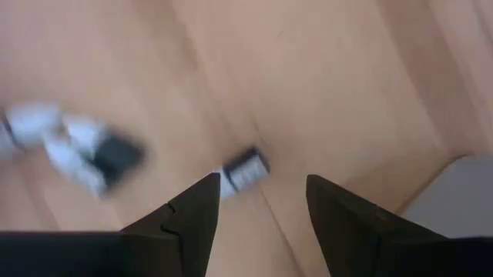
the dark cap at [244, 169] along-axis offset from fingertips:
3.1 cm
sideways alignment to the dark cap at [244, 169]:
1.1 cm to the left
